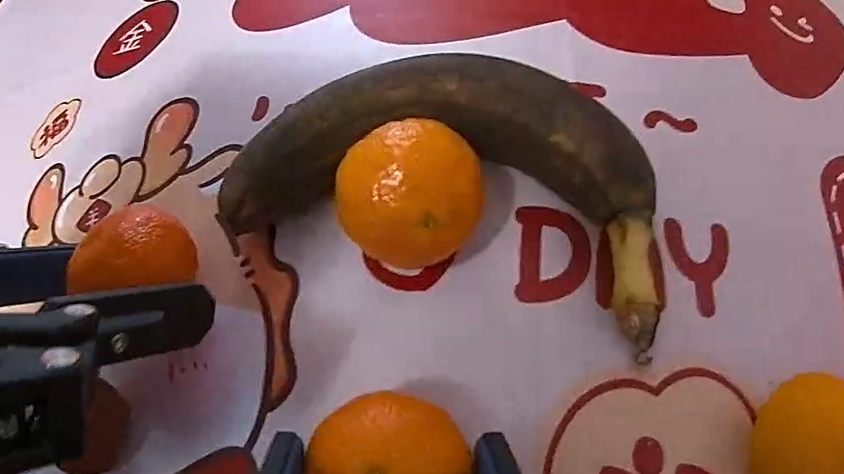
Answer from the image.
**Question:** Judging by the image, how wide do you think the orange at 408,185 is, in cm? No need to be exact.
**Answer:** About 4 cm, judging by the image.

